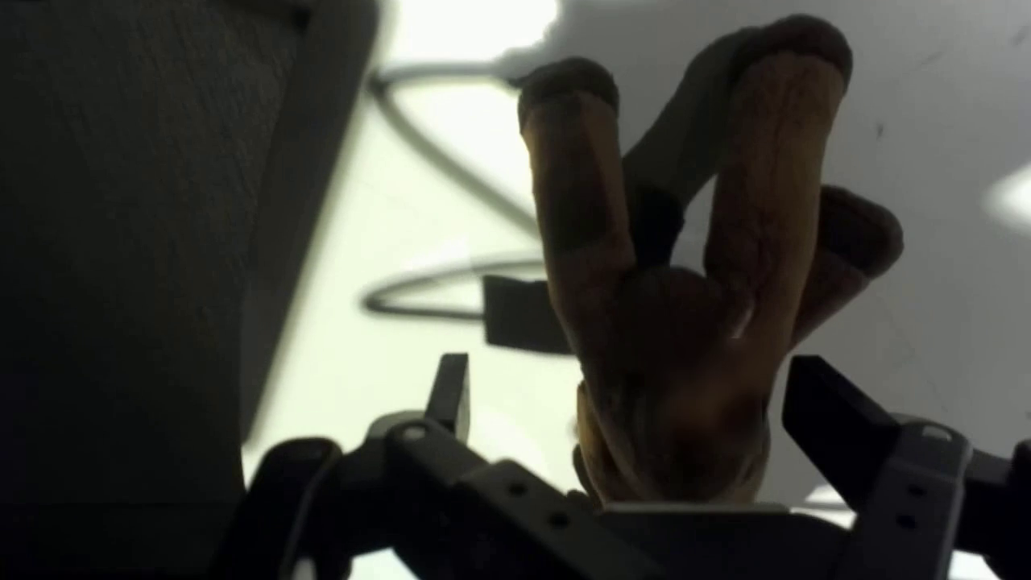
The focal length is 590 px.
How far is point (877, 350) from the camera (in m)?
0.21
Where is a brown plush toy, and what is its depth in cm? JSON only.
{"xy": [681, 337], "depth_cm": 14.7}
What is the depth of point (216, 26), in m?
0.99
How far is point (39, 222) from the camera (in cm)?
120.8
